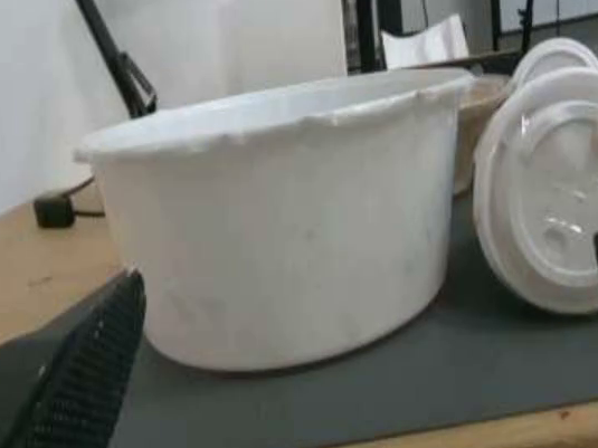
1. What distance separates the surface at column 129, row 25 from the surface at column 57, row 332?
780 millimetres
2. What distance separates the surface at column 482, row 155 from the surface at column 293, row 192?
94 millimetres
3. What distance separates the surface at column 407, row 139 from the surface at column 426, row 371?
77 millimetres
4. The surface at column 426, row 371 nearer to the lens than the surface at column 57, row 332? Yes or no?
no
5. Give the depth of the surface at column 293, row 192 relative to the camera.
229 millimetres
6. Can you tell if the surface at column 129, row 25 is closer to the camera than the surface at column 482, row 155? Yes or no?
no
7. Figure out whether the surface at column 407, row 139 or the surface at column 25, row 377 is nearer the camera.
the surface at column 25, row 377
